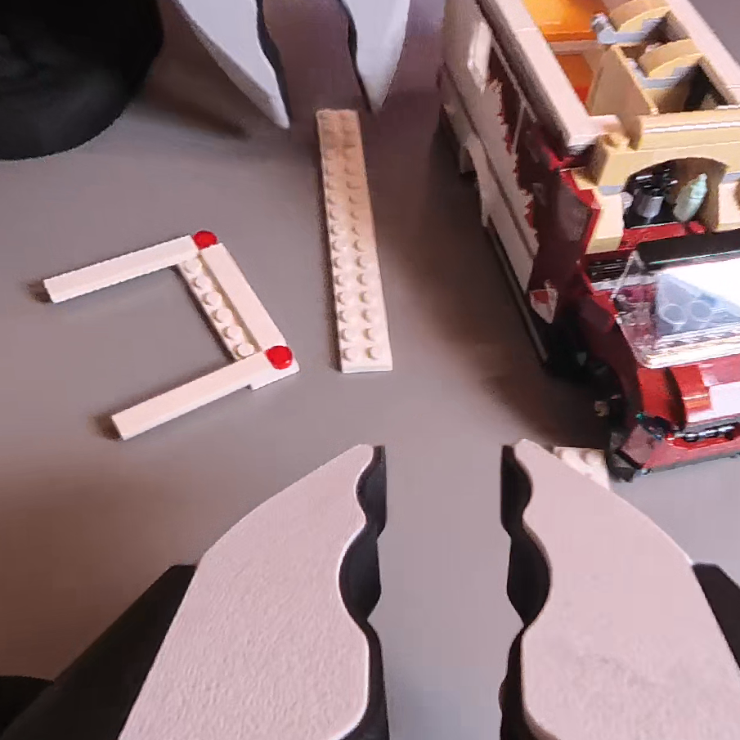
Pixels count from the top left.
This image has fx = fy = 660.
**What's the range from the camera to the spot at [111, 609] in centimetres?**
17.2 centimeters.

**Tell me: the spot at [334, 526] or the spot at [99, 39], which is nearer the camera?**
The spot at [334, 526].

**Please tell me the depth of the spot at [567, 305] as seen from the camera. (Unit: centimetres)**
20.9 centimeters.

**I need the actual distance from the spot at [567, 305] to the spot at [200, 469], not the on-screen one. (Unit: centimetres)**
12.3 centimeters.

**From where the camera stands, is the spot at [559, 690] or the spot at [200, 469] closer?**
The spot at [559, 690].

**What depth does the camera see the spot at [245, 329] at in centimetres?**
22.5 centimeters.

**Estimate the true distance between the spot at [559, 690] and the spot at [334, 526]. (Unit: centimetres)**
4.4 centimeters.

